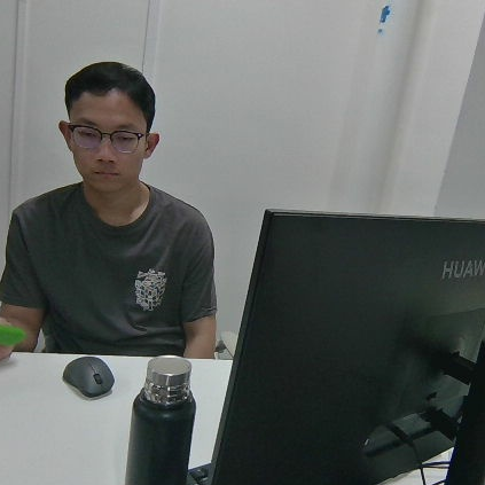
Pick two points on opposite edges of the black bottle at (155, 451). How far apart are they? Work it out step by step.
Real size ≈ 6.6 cm
Endpoints: (129, 448), (188, 455)
Size in pixels = sqrt((188 - 129)^2 + (455 - 448)^2) = 59 px
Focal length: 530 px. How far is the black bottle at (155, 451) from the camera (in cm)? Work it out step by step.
Depth = focal length * real size / size in pixels = 530 * 6.6 / 59 = 59.3 cm
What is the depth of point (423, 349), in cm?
55.6
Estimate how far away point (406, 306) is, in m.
0.51
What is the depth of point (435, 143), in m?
1.82
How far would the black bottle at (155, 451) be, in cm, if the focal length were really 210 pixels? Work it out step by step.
Depth = focal length * real size / size in pixels = 210 * 6.6 / 59 = 23.5 cm
